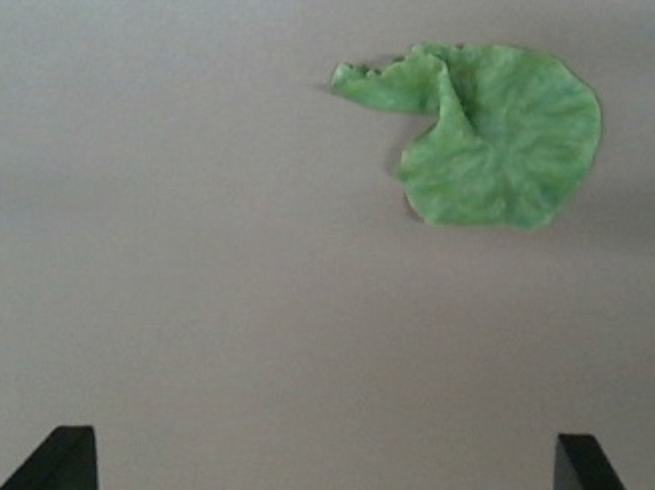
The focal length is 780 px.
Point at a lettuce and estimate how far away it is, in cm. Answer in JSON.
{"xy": [491, 133], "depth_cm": 43.6}
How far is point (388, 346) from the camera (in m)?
0.470
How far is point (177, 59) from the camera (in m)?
0.433
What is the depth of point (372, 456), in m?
0.487
